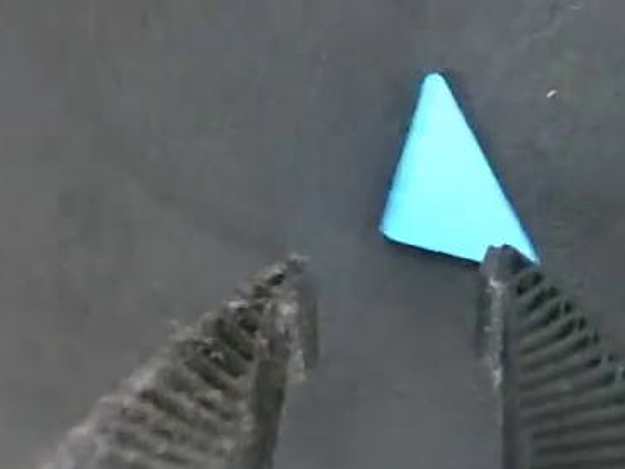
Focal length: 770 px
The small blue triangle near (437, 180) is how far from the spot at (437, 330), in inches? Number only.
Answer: 1.4
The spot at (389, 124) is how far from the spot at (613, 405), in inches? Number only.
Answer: 3.2
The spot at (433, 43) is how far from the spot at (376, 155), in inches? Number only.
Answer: 1.0
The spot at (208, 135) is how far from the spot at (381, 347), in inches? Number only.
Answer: 2.3
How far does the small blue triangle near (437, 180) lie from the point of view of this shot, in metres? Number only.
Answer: 0.155
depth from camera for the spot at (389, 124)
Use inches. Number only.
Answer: 6.3
